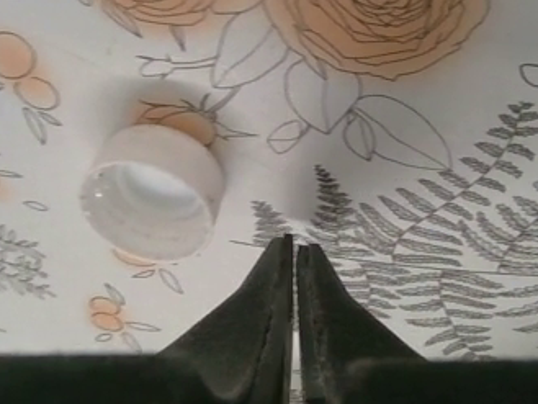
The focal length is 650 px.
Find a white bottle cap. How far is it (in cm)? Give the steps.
Position in the image: (152, 190)
Endpoints: (95, 163), (213, 223)
Apparent size = √((213 - 95)² + (223 - 163)²) = 132 px
Real size ≈ 2.9 cm
Distance = focal length · real size / apparent size = 650 · 2.9 / 132 = 14.3 cm
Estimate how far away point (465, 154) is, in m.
0.135
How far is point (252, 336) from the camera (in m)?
0.088
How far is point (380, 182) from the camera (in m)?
0.144
